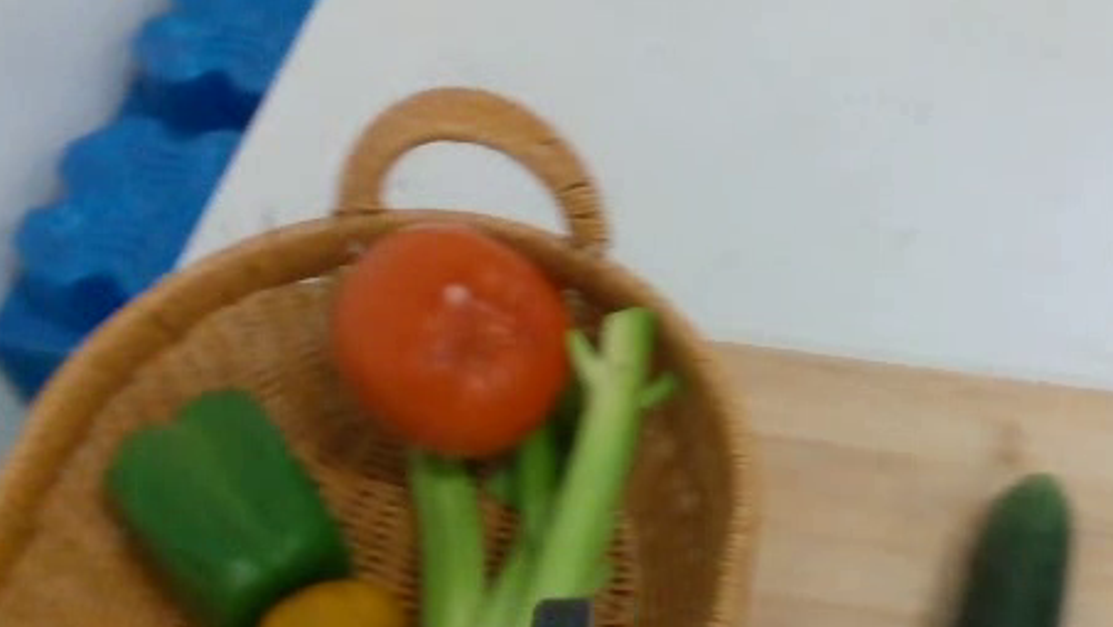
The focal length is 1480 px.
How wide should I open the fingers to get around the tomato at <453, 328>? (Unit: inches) 3.5in
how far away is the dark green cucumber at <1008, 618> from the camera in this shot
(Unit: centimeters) 53.0cm
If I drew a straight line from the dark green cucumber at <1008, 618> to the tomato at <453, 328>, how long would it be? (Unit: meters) 0.224m
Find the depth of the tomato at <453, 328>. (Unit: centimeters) 53.4cm
